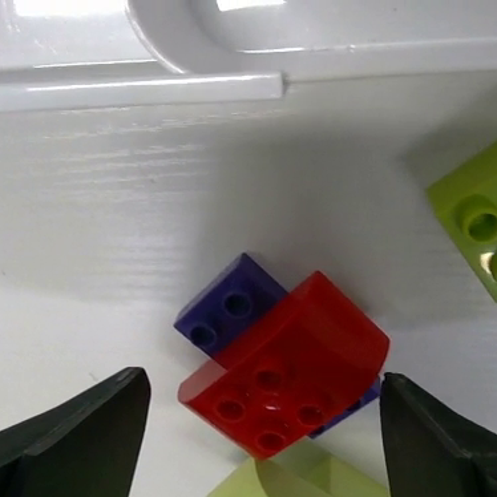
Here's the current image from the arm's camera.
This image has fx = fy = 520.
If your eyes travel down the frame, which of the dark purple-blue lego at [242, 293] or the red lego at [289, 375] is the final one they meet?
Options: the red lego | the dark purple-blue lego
the red lego
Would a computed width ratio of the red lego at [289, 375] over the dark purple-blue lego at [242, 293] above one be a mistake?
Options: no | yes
no
